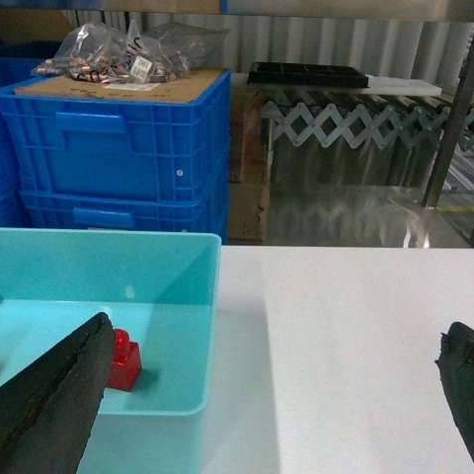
To center on the red block, the arm must translate left.
The axial distance from the jaws to the red block is 180 mm.
Aligning the fingers with the red block, as seen in the wrist camera, takes a vertical move of 209 mm down.
